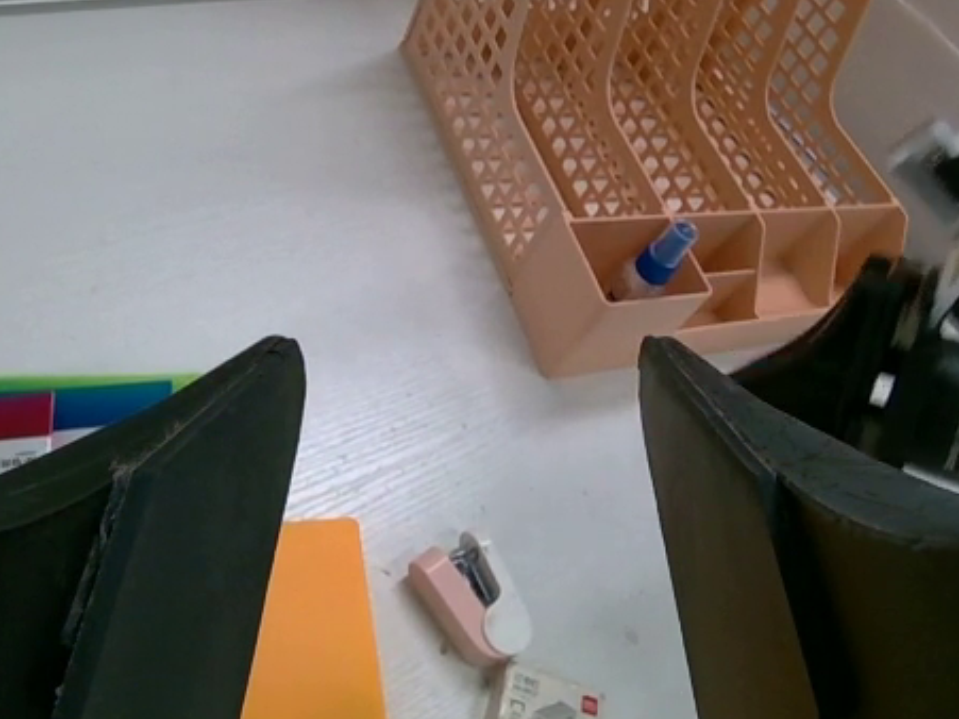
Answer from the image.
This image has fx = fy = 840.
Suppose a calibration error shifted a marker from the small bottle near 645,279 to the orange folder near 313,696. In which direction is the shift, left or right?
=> left
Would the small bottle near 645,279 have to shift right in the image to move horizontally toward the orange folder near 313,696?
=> no
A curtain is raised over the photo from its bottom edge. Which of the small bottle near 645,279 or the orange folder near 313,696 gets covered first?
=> the orange folder
